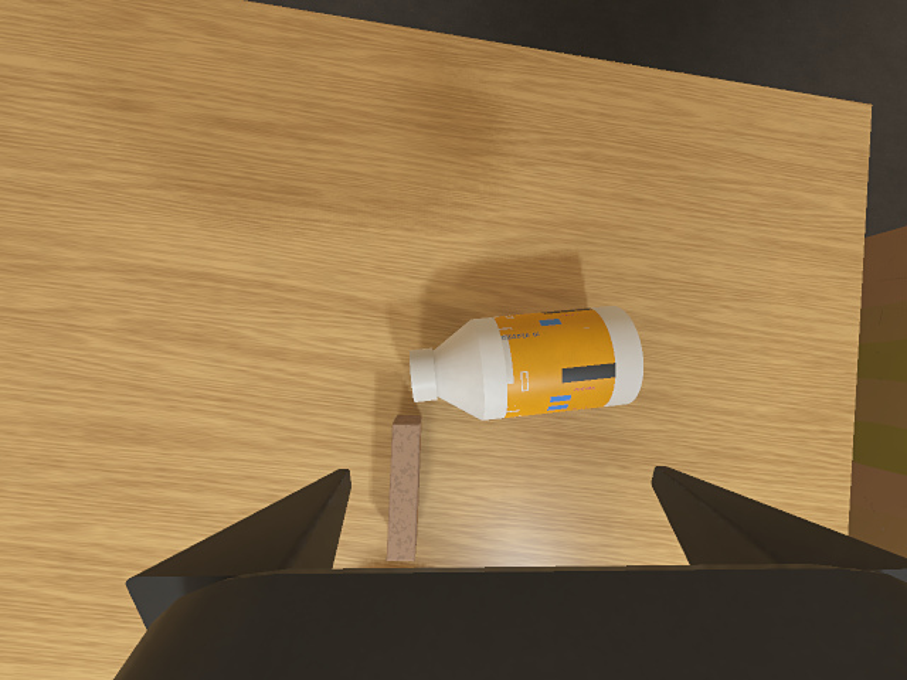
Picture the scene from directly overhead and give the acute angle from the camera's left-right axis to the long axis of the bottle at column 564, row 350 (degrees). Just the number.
6
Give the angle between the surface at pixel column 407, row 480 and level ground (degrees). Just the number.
0
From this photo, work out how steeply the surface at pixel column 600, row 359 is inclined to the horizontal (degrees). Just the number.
1
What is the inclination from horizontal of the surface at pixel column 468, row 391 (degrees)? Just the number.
43
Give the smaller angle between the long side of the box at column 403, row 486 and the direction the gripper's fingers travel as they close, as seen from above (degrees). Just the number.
88
